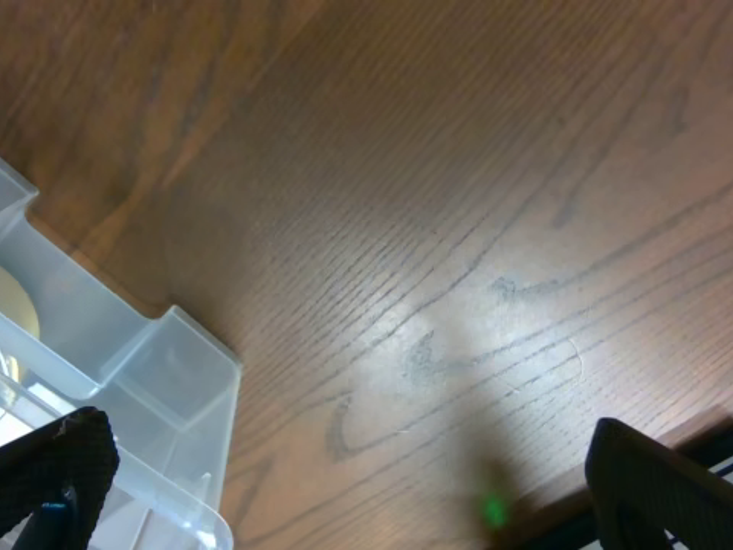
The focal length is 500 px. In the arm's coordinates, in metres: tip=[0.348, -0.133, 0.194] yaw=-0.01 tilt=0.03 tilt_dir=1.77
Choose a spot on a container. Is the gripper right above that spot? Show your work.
Container: pixel (58, 326)
Going straight down, the gripper lands at: (348, 194)
Offset right in the picture: about -0.191 m
Offset up in the picture: about -0.092 m
Picture right, in the arm's axes = (cos(yaw), sin(yaw)) = (cos(-0.01), sin(-0.01)) = (1.000, -0.010)
Picture up, in the arm's axes = (-sin(yaw), cos(yaw)) = (0.010, 1.000)
Move = offset right * picture right + offset up * picture up = -0.191 * (1.000, -0.010) + (-0.092) * (0.010, 1.000) = (-0.192, -0.090) m
Target = tip + move = (0.348, -0.133) + (-0.192, -0.090) = (0.156, -0.223) m
Length of the move = sqrt((-0.192)^2 + (-0.090)^2) = 0.212 m
Lined up (within 0.02 m)? 0.212 >= 0.02, so no
